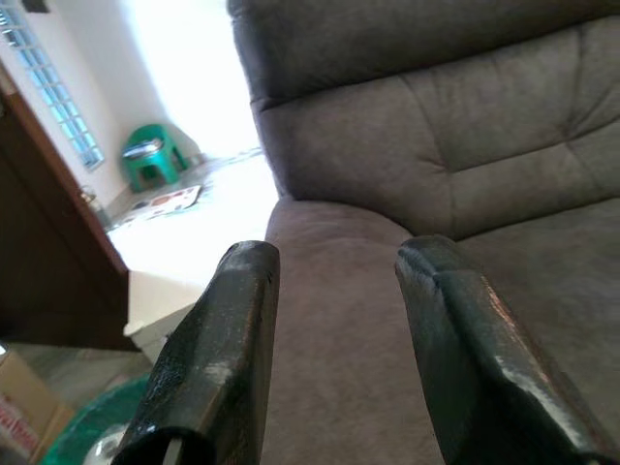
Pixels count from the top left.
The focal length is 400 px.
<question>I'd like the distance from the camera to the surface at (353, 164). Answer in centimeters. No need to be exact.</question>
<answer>Close to 70 centimeters.</answer>
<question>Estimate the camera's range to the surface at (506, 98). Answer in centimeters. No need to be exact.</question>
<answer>The surface at (506, 98) sits about 69 centimeters away.</answer>
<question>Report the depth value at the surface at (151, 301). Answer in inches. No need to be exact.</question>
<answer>About 39 inches from the camera.</answer>
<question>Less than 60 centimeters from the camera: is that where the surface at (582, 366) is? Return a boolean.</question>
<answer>true</answer>
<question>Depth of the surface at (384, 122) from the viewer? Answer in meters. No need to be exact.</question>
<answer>0.69 meters from the camera.</answer>
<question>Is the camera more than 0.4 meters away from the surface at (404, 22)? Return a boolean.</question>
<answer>true</answer>
